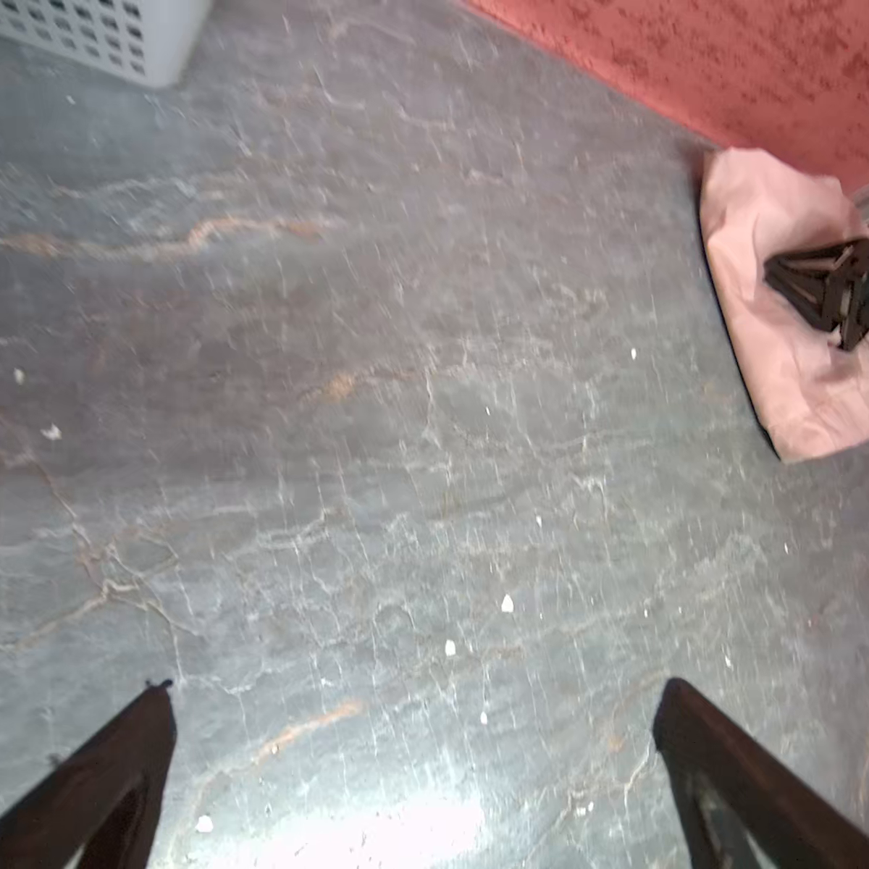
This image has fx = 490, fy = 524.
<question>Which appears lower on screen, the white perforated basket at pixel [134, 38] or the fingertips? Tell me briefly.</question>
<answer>In the 2D image, the fingertips appear lower than the white perforated basket at pixel [134, 38].</answer>
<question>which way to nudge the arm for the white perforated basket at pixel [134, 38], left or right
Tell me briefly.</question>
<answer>For the white perforated basket, it's left.</answer>
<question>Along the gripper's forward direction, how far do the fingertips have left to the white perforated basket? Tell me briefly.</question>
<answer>Close to 0.246 m.</answer>
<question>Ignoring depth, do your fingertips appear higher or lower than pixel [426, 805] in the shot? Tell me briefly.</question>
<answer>In the shot, the fingertips appear higher than pixel [426, 805].</answer>
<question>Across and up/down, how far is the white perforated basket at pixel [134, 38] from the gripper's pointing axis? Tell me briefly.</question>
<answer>It's 0.139 m to the left and 0.143 m up.</answer>
